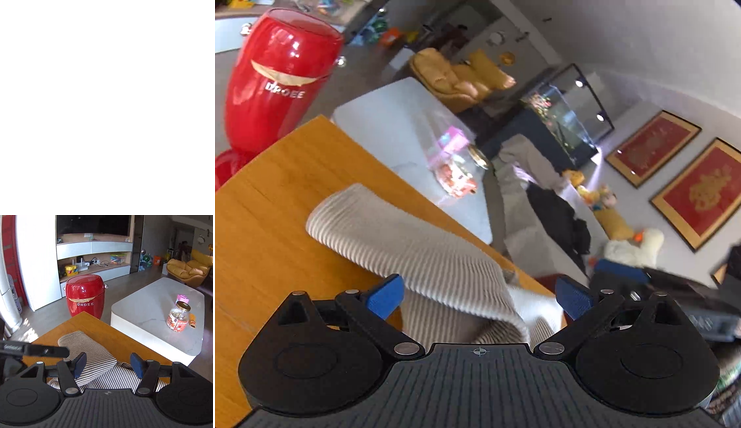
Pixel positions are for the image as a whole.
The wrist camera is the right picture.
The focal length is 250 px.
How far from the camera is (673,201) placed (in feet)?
5.218

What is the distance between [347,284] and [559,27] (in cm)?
505.3

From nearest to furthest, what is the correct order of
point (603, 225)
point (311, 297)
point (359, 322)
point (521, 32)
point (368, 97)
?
point (359, 322)
point (311, 297)
point (368, 97)
point (603, 225)
point (521, 32)

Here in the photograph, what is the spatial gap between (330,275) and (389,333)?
0.132 m

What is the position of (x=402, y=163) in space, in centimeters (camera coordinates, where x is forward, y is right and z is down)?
(62.1, -20.2, -14.6)

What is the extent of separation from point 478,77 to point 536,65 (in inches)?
137.97

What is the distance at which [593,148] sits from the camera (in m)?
2.619

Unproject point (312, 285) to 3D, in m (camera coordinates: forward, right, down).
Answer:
(0.146, -0.122, 0.049)

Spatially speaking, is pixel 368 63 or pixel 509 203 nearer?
pixel 509 203

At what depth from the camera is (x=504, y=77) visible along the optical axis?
234.9 centimetres

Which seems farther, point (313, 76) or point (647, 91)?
point (647, 91)

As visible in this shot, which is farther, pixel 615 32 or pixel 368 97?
pixel 615 32

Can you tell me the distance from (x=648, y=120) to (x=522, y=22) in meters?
3.883

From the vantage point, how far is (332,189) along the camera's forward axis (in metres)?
0.217

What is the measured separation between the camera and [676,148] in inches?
70.70

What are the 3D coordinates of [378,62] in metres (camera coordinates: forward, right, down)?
(2.465, -1.258, -1.964)

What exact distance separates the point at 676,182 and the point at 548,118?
4.774 ft

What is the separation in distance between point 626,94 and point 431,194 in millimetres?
3677

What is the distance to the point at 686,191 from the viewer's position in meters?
1.524

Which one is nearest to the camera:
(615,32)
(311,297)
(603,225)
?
(311,297)

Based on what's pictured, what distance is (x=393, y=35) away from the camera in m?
3.248

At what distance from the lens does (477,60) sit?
236.6 centimetres

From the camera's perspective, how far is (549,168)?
2.414m
